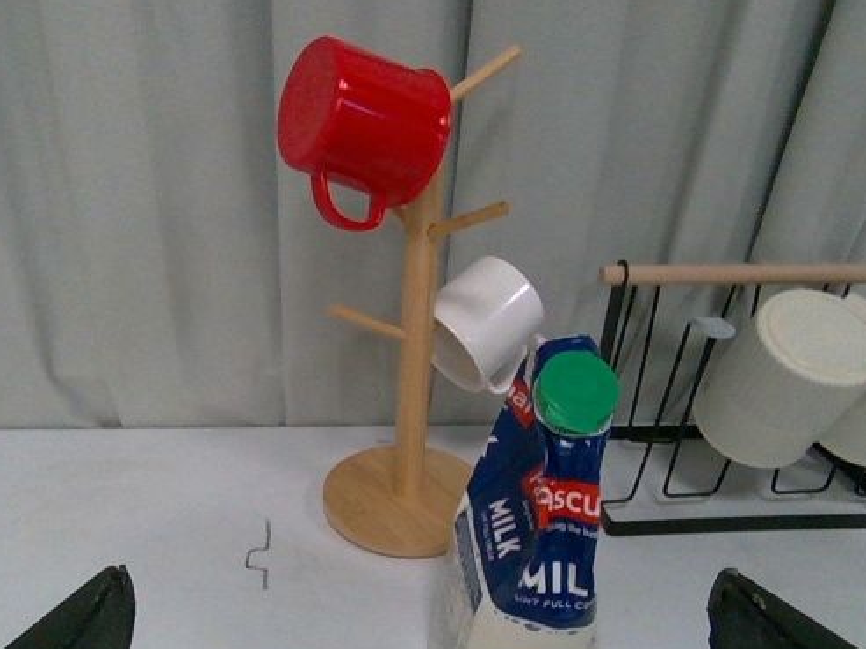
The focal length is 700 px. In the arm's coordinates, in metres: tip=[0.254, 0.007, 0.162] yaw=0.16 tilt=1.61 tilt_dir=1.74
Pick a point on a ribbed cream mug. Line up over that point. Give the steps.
Ribbed cream mug: pixel (793, 354)
Spot straight below the gripper: below the picture
Offset right in the picture ~ 0.251 m
Offset up in the picture ~ 0.296 m
Picture right, in the arm's axes = (cos(yaw), sin(yaw)) = (cos(0.16), sin(0.16)) = (0.987, 0.159)
Picture up, in the arm's axes = (-sin(yaw), cos(yaw)) = (-0.159, 0.987)
Move = offset right * picture right + offset up * picture up = 0.251 * (0.987, 0.159) + 0.296 * (-0.159, 0.987) = (0.201, 0.332) m
New position = tip + move = (0.254, 0.007) + (0.201, 0.332) = (0.455, 0.339) m
Distance to move = sqrt(0.201**2 + 0.332**2) = 0.388 m
Already lined up (within 0.02 m)? 0.388 >= 0.02, so no
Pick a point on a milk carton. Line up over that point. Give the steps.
Milk carton: pixel (524, 576)
Spot straight below the gripper: below the picture
Offset right in the picture ~ 0.063 m
Offset up in the picture ~ 0.136 m
Picture right, in the arm's axes = (cos(yaw), sin(yaw)) = (cos(0.16), sin(0.16)) = (0.987, 0.159)
Picture up, in the arm's axes = (-sin(yaw), cos(yaw)) = (-0.159, 0.987)
Move = offset right * picture right + offset up * picture up = 0.063 * (0.987, 0.159) + 0.136 * (-0.159, 0.987) = (0.041, 0.144) m
New position = tip + move = (0.254, 0.007) + (0.041, 0.144) = (0.295, 0.151) m
Distance to move = sqrt(0.041**2 + 0.144**2) = 0.150 m
Already lined up (within 0.02 m)? 0.150 >= 0.02, so no
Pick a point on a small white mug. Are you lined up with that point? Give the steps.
Small white mug: pixel (489, 317)
Spot straight below the gripper: below the picture
Offset right in the picture ~ 0.084 m
Offset up in the picture ~ 0.345 m
Picture right, in the arm's axes = (cos(yaw), sin(yaw)) = (cos(0.16), sin(0.16)) = (0.987, 0.159)
Picture up, in the arm's axes = (-sin(yaw), cos(yaw)) = (-0.159, 0.987)
Move = offset right * picture right + offset up * picture up = 0.084 * (0.987, 0.159) + 0.345 * (-0.159, 0.987) = (0.028, 0.354) m
New position = tip + move = (0.254, 0.007) + (0.028, 0.354) = (0.282, 0.361) m
Distance to move = sqrt(0.028**2 + 0.354**2) = 0.355 m
Lined up (within 0.02 m)? 0.355 >= 0.02, so no
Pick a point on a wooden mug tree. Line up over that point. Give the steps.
Wooden mug tree: pixel (401, 470)
Spot straight below the gripper: below the picture
Offset right in the picture ~ 0.036 m
Offset up in the picture ~ 0.349 m
Picture right, in the arm's axes = (cos(yaw), sin(yaw)) = (cos(0.16), sin(0.16)) = (0.987, 0.159)
Picture up, in the arm's axes = (-sin(yaw), cos(yaw)) = (-0.159, 0.987)
Move = offset right * picture right + offset up * picture up = 0.036 * (0.987, 0.159) + 0.349 * (-0.159, 0.987) = (-0.020, 0.350) m
New position = tip + move = (0.254, 0.007) + (-0.020, 0.350) = (0.234, 0.357) m
Distance to move = sqrt((-0.020)**2 + 0.350**2) = 0.351 m
Already lined up (within 0.02 m)? 0.351 >= 0.02, so no
